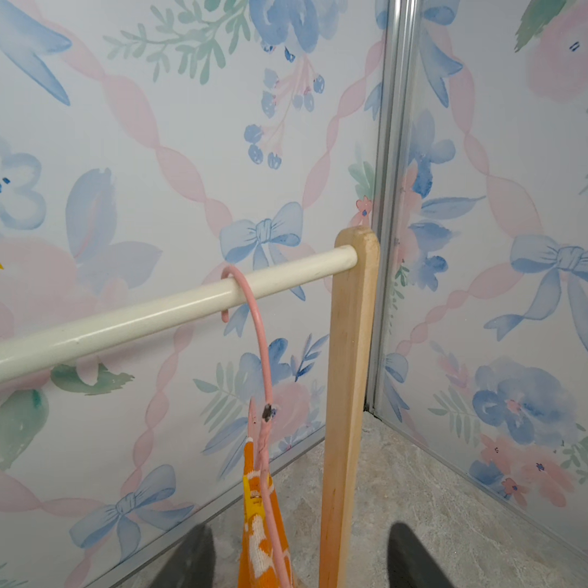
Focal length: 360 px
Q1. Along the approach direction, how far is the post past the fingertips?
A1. about 14.0 centimetres

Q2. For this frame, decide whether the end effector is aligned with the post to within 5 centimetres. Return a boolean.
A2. true

